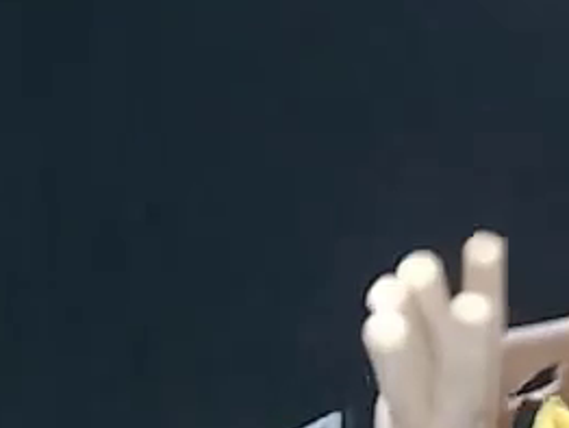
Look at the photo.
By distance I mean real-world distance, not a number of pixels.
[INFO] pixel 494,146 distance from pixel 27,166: 6.8 in
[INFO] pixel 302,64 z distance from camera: 15.4 in
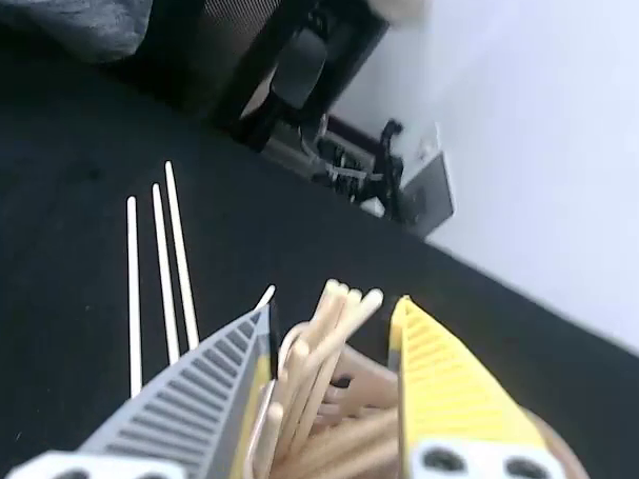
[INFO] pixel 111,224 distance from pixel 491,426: 13.4 in
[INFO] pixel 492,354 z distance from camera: 21.0 in
